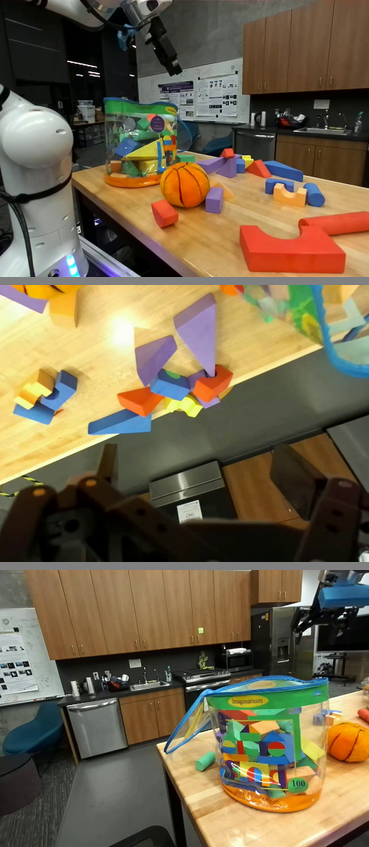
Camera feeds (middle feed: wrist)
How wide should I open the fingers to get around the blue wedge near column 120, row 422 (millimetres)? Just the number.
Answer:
51
